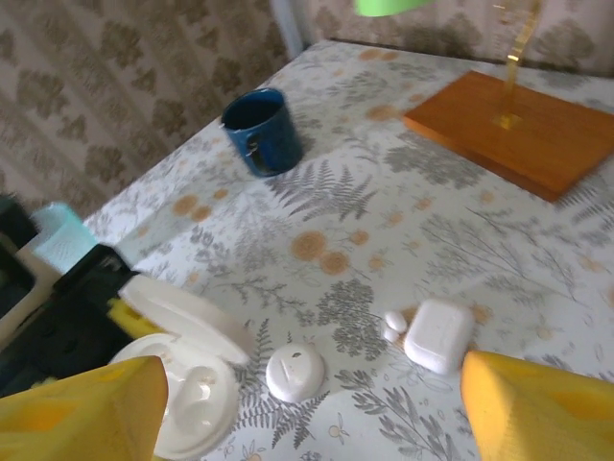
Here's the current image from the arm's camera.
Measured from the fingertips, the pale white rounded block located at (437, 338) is 8.8 inches away.
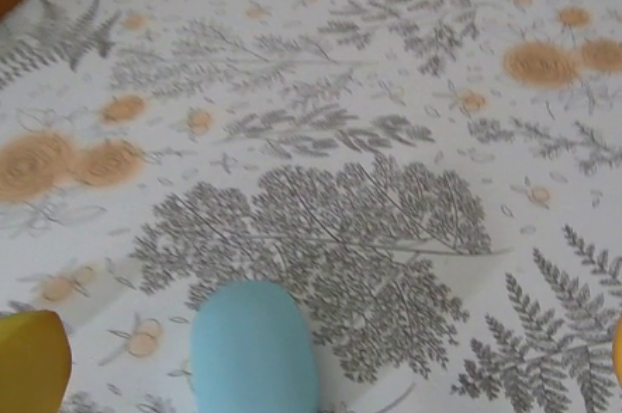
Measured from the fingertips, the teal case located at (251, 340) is 4.2 inches away.
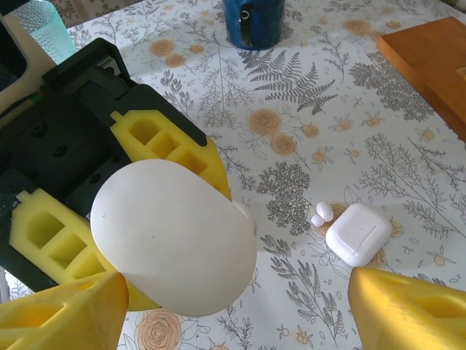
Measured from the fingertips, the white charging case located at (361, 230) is 8.0 inches away.
